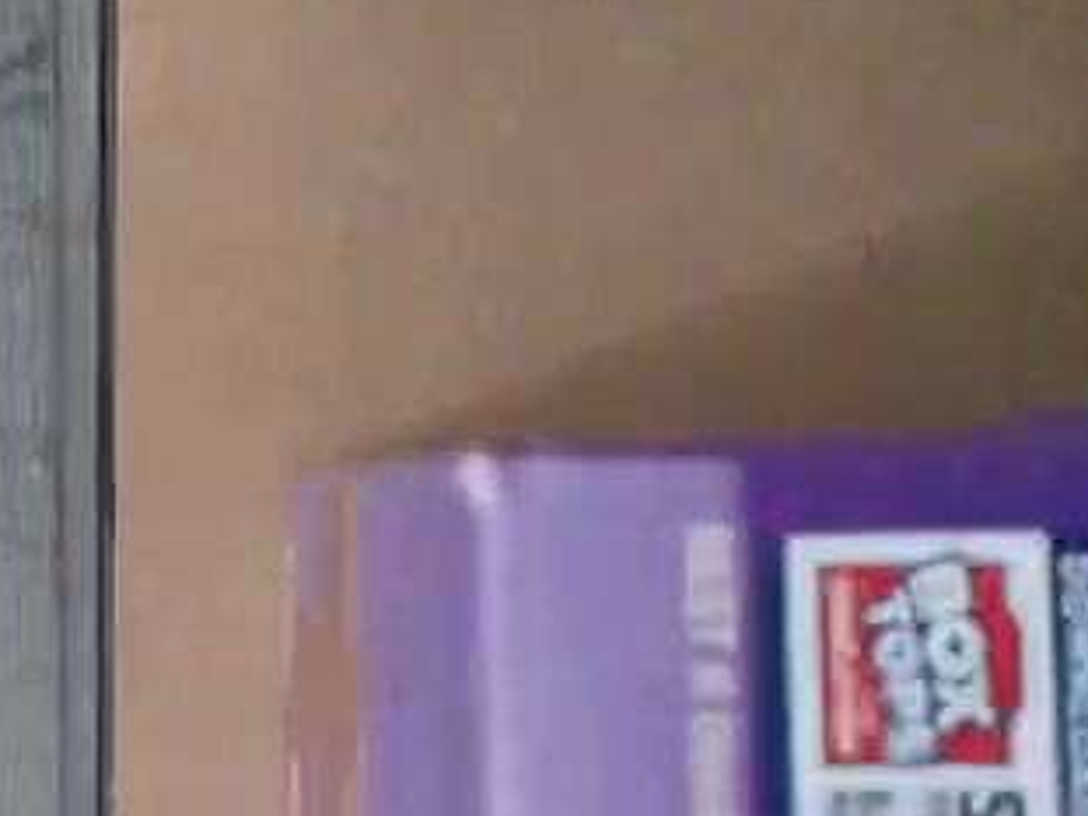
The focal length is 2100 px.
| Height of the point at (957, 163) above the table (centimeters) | 0.0 |
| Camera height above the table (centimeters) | 30.4 |
